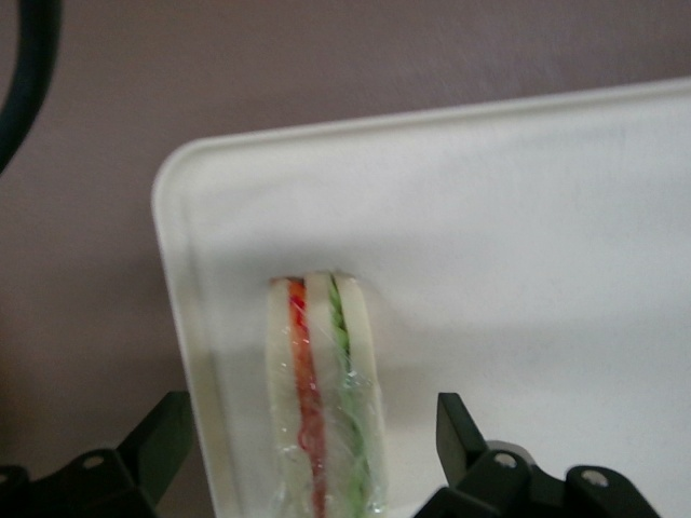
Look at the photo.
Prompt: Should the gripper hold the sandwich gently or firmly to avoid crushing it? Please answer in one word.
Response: Gently

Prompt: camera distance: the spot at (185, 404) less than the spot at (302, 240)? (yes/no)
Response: Yes.

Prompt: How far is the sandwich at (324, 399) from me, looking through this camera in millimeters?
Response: 187 mm.

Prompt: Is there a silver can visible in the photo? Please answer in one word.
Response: No

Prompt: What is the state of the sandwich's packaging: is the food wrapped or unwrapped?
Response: Wrapped in clear plastic

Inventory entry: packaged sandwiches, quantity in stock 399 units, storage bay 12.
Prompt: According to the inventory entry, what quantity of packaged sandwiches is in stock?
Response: The quantity of packaged sandwiches in stock is 399 units.

